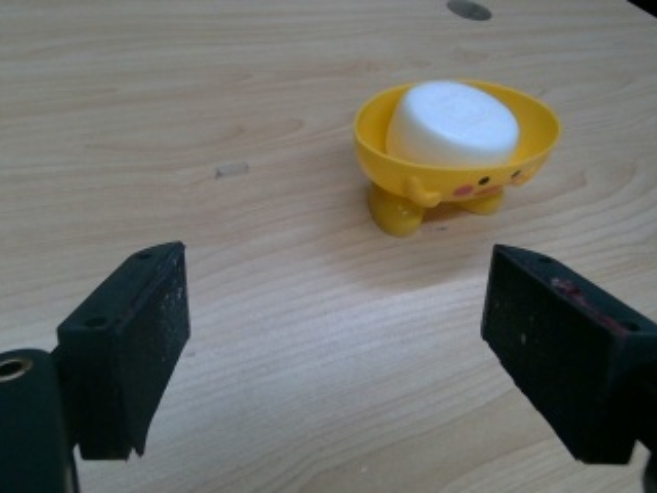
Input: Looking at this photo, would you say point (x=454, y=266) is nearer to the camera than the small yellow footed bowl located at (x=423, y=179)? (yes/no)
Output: No
